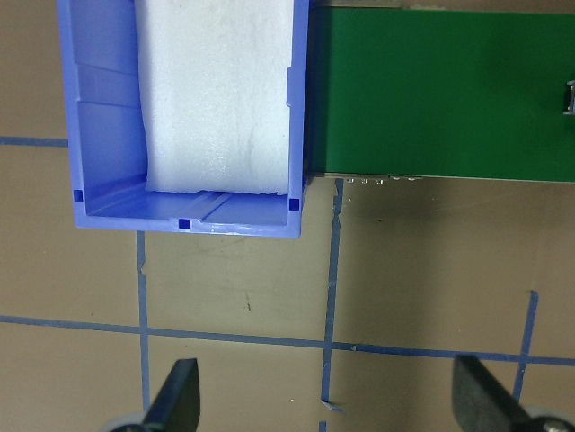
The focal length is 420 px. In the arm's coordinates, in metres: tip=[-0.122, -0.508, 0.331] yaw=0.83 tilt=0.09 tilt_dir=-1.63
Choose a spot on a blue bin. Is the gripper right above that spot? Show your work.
Blue bin: at (99, 38)
Where the gripper would land: (323, 216)
Error right in the image ~ -0.199 m
Error up in the image ~ 0.184 m
Image right, in the arm's axes = (cos(yaw), sin(yaw)) = (cos(0.83), sin(0.83)) = (0.675, 0.738)
Image up, in the arm's axes = (-sin(yaw), cos(yaw)) = (-0.738, 0.675)
Move = error right * image right + error up * image up = -0.199 * (0.675, 0.738) + 0.184 * (-0.738, 0.675) = (-0.270, -0.023) m
Target = tip + move = (-0.122, -0.508) + (-0.270, -0.023) = (-0.392, -0.531) m
Distance to move = sqrt((-0.270)**2 + (-0.023)**2) = 0.271 m
Lined up (within 0.02 m)? 0.271 >= 0.02, so no
